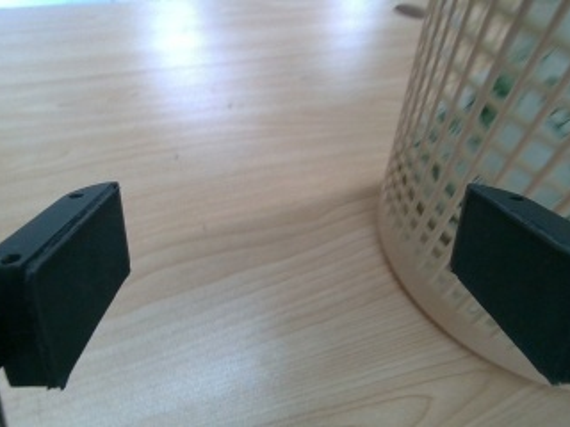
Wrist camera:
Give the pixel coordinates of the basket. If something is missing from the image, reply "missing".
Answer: column 515, row 116
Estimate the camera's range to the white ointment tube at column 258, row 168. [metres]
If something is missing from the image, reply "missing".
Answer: missing
